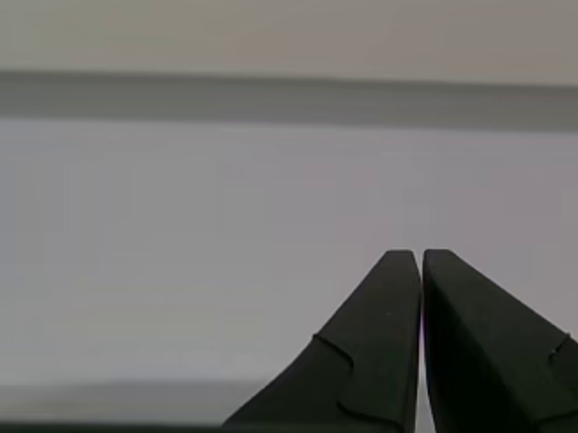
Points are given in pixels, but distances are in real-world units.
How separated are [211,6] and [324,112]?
124 millimetres

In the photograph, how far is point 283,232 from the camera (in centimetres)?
56.0

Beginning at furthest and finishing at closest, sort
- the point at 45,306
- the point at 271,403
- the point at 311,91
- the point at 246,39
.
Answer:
the point at 45,306 > the point at 311,91 > the point at 246,39 > the point at 271,403

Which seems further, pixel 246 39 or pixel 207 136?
pixel 207 136

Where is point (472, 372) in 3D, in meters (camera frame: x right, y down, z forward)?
(0.020, 0.017, 0.074)

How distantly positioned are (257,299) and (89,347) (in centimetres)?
15.3

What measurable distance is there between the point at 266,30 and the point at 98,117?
163mm

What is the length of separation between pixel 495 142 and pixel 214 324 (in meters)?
0.277

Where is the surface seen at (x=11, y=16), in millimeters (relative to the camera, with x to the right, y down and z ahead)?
(-173, -126, 443)

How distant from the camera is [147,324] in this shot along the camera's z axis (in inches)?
23.85

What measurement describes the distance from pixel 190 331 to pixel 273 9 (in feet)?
0.975

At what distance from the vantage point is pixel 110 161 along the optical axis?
1.781 ft

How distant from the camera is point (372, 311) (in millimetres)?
81

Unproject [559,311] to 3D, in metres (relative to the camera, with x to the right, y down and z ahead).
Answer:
(0.228, 0.081, 0.575)

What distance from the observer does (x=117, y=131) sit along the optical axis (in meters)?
0.532

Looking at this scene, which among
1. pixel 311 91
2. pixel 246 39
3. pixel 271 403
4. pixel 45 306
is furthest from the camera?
pixel 45 306

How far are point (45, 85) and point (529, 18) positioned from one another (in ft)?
1.132

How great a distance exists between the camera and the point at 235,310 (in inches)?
23.42

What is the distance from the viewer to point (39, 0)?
17.18 inches

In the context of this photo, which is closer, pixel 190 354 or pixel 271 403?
pixel 271 403

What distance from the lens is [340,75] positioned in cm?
44.5

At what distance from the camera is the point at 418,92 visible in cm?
50.2
